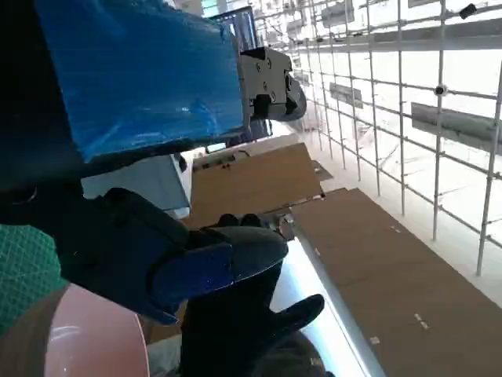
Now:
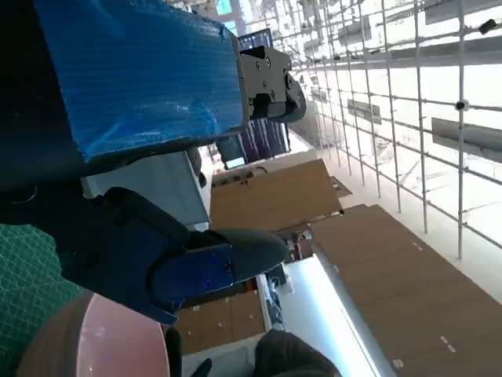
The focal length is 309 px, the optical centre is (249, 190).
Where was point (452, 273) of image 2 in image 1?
[427, 254]
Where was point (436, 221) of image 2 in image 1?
[413, 204]
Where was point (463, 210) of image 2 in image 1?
[439, 193]
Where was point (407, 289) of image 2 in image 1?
[384, 270]
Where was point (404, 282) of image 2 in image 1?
[382, 263]
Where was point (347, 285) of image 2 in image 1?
[327, 267]
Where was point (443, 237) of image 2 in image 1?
[419, 219]
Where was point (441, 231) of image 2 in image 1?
[417, 213]
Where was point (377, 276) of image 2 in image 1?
[356, 257]
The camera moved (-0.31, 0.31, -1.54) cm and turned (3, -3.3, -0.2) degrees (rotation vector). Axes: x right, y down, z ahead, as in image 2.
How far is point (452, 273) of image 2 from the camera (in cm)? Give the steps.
Match in image 1: (427, 254)
Lens distortion: small
With the camera's turn undone = (427, 254) rotated by (-3, 3.3, 0.2) degrees = (454, 274)
Parallax in x = 454 - 452 = 2 px, too small to triangulate
Estimated depth: about 222.6 cm
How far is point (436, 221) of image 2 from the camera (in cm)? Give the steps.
Match in image 1: (413, 204)
Lens distortion: small
With the camera's turn undone = (413, 204) rotated by (-3, 3.3, 0.2) degrees = (437, 222)
Parallax in x = 437 - 436 = 1 px, too small to triangulate
Estimated depth: about 314.0 cm
